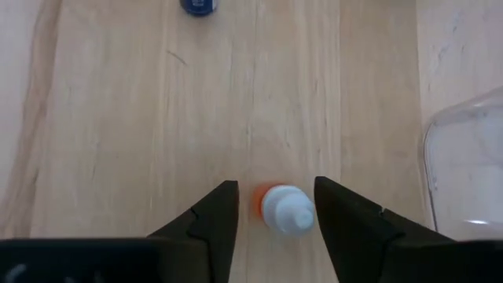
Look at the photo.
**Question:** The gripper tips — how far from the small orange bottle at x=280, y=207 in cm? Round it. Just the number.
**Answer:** 2

